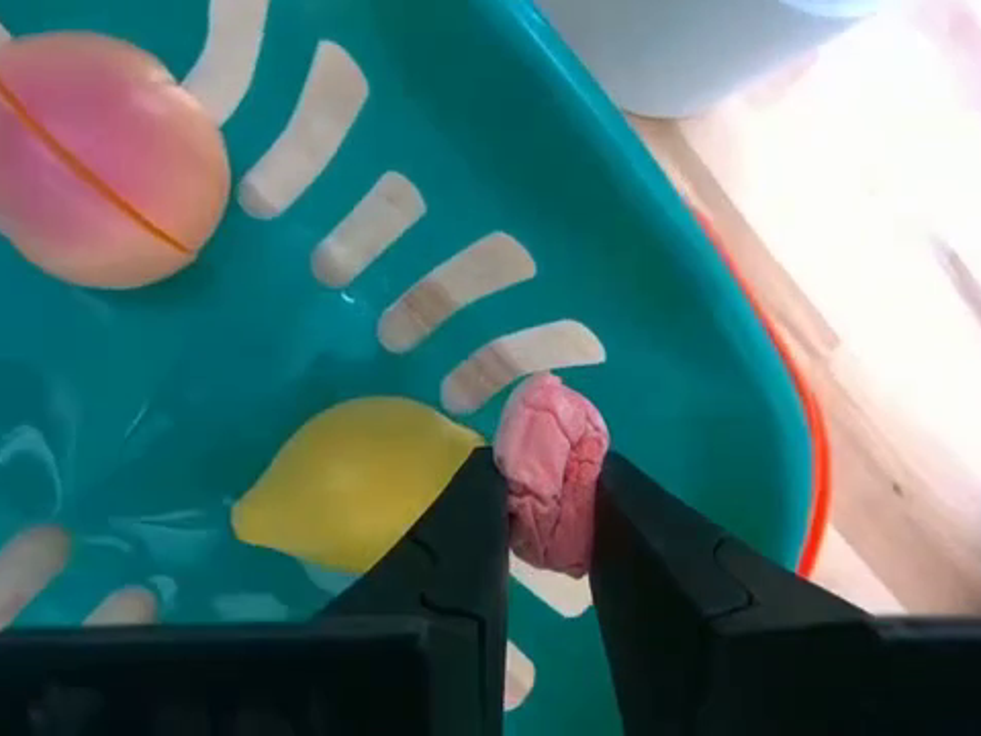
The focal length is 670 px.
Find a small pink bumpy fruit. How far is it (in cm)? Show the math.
Position in the image: (550, 487)
Edge pixels: (500, 466), (597, 481)
Size in the image = sqrt((597 - 500)**2 + (481 - 466)**2) = 98 px
Real size ~ 1.4 cm
Depth = focal length * real size / size in the image = 670 * 1.4 / 98 = 9.6 cm
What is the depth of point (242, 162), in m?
0.18
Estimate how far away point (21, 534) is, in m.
0.16
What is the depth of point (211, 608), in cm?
17.8
